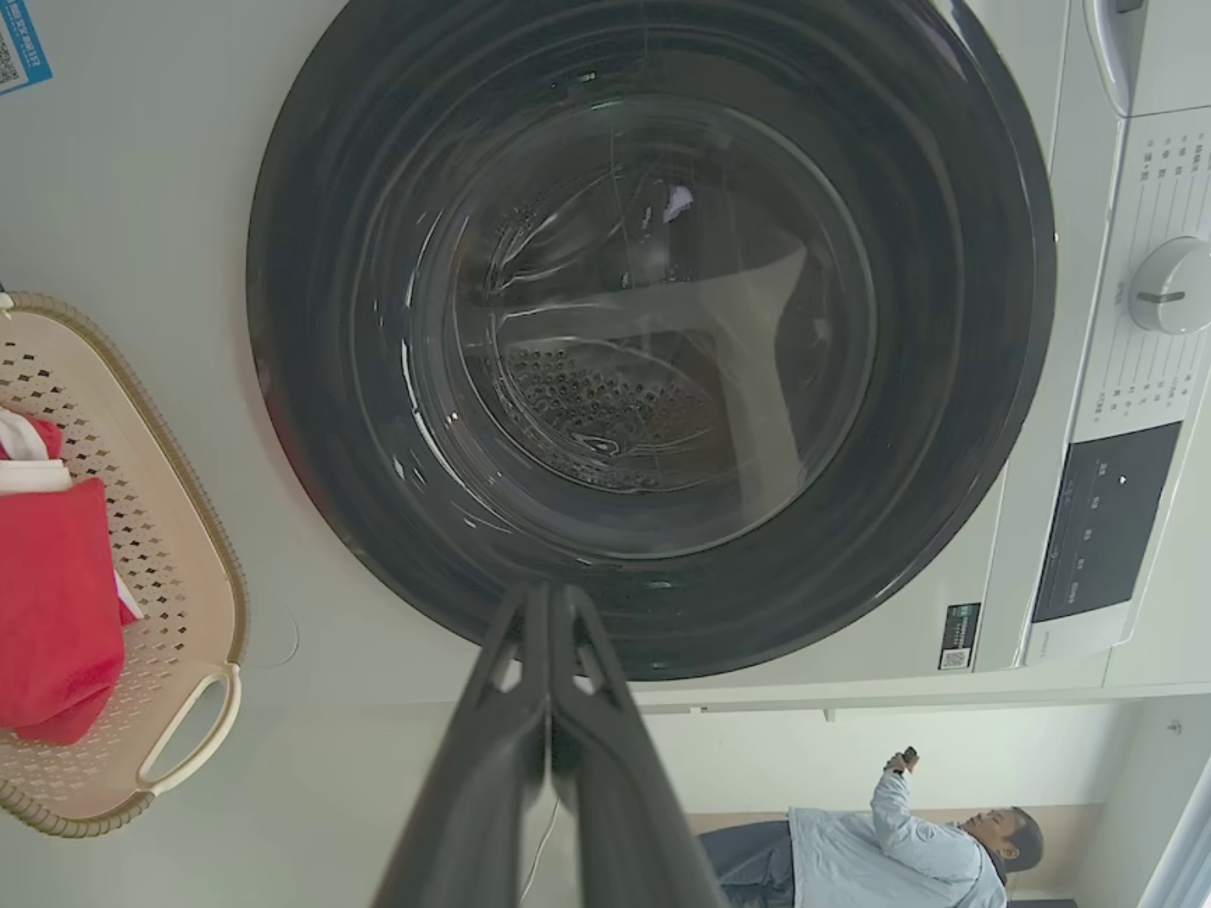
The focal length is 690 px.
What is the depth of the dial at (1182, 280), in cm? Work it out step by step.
True size: about 4.2 cm
Endpoints: (1164, 333), (1197, 240)
Size in the image = sqrt((1197 - 1164)^2 + (333 - 240)^2) = 99 px
Distance from the camera = focal length * true size / size in the image = 690 * 4.2 / 99 = 29.3 cm
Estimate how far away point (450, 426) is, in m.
0.40
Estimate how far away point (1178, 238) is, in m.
0.30
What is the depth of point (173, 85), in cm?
29.0
